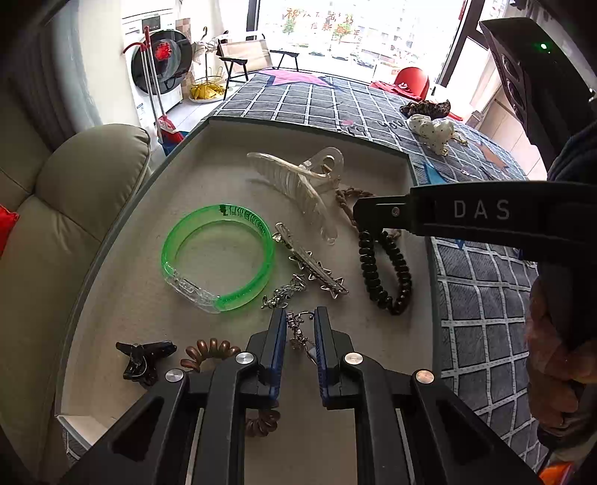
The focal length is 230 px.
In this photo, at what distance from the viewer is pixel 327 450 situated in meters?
0.096

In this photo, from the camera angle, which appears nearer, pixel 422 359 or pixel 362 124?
pixel 422 359

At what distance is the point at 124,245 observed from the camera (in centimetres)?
12.6

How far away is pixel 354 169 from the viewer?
210mm

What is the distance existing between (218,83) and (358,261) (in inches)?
79.90

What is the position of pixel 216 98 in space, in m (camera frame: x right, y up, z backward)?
(-0.674, 1.255, -1.444)

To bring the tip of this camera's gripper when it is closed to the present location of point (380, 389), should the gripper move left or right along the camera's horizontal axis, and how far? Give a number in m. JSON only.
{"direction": "right", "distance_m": 0.026}

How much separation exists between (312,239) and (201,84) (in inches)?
80.54

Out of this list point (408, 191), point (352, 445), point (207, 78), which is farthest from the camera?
point (207, 78)

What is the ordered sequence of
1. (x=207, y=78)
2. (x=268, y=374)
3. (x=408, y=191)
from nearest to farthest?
(x=268, y=374), (x=408, y=191), (x=207, y=78)

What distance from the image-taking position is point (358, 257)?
163 mm

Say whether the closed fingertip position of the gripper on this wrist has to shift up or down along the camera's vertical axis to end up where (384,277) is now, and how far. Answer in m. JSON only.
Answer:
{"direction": "up", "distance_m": 0.019}

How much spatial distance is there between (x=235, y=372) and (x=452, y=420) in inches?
2.92

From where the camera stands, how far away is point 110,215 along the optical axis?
30.4 cm

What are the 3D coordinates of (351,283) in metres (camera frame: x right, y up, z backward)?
(0.034, -0.019, -0.152)

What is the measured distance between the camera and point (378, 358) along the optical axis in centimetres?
12.7

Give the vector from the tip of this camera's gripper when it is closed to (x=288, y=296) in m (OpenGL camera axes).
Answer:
(-0.007, 0.010, -0.009)

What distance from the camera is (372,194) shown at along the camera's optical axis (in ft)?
0.659

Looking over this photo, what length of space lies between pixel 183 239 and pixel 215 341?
7.9cm

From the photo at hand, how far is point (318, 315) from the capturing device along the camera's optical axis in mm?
112

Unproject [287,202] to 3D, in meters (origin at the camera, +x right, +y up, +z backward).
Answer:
(-0.010, 0.043, -0.182)

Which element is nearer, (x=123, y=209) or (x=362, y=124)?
(x=362, y=124)

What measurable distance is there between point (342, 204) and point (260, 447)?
0.179m

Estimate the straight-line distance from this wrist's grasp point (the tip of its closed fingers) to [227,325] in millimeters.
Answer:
44

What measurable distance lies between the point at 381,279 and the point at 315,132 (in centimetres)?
14.7

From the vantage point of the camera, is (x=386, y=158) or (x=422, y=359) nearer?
(x=422, y=359)

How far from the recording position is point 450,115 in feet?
4.263
